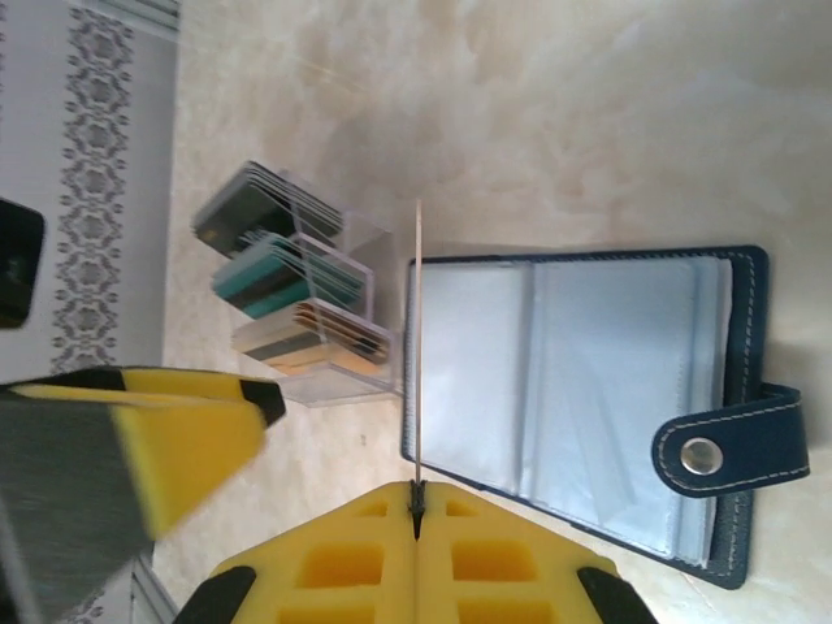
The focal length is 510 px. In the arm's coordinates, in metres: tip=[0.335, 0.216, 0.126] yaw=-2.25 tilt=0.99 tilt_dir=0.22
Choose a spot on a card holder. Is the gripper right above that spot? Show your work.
Card holder: at (758, 434)
Going straight down, the gripper lands at: (639, 457)
Error right in the picture ≈ 0.026 m
Error up in the picture ≈ 0.007 m
Picture right, in the arm's axes = (cos(yaw), sin(yaw)) = (cos(-2.25), sin(-2.25)) = (-0.628, -0.778)
Picture up, in the arm's axes = (-sin(yaw), cos(yaw)) = (0.778, -0.628)
Move = error right × picture right + error up × picture up = 0.026 × (-0.628, -0.778) + 0.007 × (0.778, -0.628) = (-0.011, -0.025) m
Goal = tip + move = (0.335, 0.216) + (-0.011, -0.025) = (0.324, 0.191) m
Distance to move = √((-0.011)² + (-0.025)²) = 0.027 m
Lined up (within 0.02 m)? 0.027 ≥ 0.02, so no
